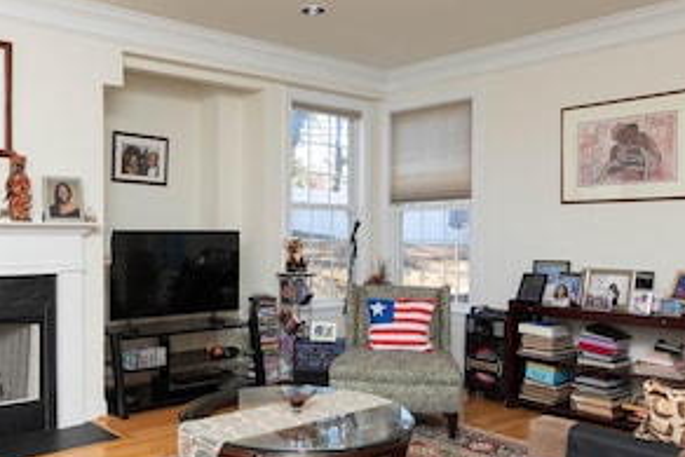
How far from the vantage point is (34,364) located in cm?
394

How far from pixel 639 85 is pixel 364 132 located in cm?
212

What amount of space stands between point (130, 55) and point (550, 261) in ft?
10.4

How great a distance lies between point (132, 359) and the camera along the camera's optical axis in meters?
4.35

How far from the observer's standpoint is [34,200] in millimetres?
3931

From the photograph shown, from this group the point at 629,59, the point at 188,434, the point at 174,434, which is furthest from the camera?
the point at 629,59

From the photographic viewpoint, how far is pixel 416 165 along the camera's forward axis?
5.82 meters

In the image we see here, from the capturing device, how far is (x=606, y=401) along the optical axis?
441 centimetres

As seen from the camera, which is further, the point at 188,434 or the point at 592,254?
the point at 592,254

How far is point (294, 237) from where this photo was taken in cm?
546

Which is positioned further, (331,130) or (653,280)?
(331,130)

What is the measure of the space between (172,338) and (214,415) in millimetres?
2088

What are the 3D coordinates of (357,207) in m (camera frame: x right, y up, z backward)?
(0.10, 0.17, -5.91)

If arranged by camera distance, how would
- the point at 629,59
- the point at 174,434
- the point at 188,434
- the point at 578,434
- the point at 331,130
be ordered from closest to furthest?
the point at 578,434 < the point at 188,434 < the point at 174,434 < the point at 629,59 < the point at 331,130

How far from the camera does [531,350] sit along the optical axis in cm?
474

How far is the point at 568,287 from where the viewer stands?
4.77m

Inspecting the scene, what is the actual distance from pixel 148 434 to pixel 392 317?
5.51ft

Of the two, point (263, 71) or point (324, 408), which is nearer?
point (324, 408)

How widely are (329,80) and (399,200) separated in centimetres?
117

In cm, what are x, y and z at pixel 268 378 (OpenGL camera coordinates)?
(-57, -111, -501)

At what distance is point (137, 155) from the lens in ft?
16.5

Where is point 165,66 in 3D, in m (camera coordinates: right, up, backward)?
(-1.22, 1.09, -4.59)

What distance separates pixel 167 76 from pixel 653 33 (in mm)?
3122
